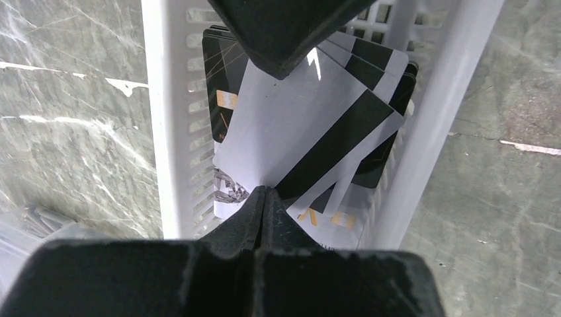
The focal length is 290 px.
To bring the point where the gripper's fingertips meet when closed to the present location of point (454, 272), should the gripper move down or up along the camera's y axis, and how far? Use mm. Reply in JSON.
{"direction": "down", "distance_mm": 40}

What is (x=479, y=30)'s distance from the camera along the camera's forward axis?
92 millimetres

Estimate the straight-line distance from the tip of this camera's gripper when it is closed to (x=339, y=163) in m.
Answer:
0.041

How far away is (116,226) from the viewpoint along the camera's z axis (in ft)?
0.789

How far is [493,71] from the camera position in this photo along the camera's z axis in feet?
0.349

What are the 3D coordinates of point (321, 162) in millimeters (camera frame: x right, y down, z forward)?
(19, 1, 134)

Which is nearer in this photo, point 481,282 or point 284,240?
point 284,240

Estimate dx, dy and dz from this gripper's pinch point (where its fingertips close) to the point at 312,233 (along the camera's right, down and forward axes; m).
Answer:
(0.024, 0.022, 0.004)

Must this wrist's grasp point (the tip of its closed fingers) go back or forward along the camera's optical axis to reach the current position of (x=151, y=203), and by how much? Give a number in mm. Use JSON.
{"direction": "forward", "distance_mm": 62}

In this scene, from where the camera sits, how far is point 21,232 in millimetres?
234

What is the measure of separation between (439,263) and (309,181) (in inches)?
3.16

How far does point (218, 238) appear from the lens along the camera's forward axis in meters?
0.082

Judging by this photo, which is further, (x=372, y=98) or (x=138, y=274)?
(x=372, y=98)

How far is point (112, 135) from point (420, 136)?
0.192m

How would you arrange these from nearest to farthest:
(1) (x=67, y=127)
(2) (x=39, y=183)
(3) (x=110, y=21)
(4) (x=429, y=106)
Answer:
(4) (x=429, y=106) → (3) (x=110, y=21) → (1) (x=67, y=127) → (2) (x=39, y=183)

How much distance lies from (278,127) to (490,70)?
0.086m

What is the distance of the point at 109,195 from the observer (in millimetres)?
226

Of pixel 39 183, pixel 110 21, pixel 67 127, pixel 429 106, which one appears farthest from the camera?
pixel 39 183

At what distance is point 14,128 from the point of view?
0.237 m

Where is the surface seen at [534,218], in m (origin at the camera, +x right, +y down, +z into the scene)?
(0.109, 0.025, 0.121)

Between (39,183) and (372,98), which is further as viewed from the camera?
(39,183)

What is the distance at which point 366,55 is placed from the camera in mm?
110

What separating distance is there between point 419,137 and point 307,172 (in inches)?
2.09

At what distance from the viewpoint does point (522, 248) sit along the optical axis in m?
0.128

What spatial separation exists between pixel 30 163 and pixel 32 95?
74 mm

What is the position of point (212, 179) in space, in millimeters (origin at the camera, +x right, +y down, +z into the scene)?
(-38, 11, 160)

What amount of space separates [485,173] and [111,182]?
0.239 metres
